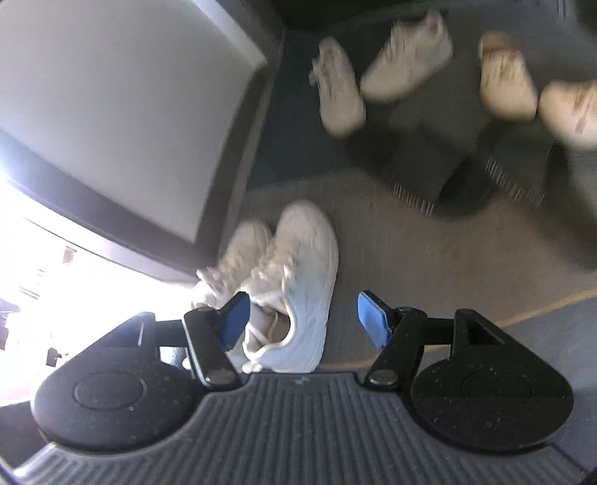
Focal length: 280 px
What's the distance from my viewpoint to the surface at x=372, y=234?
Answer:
44.1 centimeters
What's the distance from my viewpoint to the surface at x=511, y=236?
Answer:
31.8 centimeters
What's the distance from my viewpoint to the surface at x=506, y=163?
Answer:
35.4 centimeters
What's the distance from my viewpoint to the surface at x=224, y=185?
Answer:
69.5 centimeters
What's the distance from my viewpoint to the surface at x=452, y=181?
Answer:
39.3 centimeters
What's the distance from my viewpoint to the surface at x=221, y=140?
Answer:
71.6 centimeters
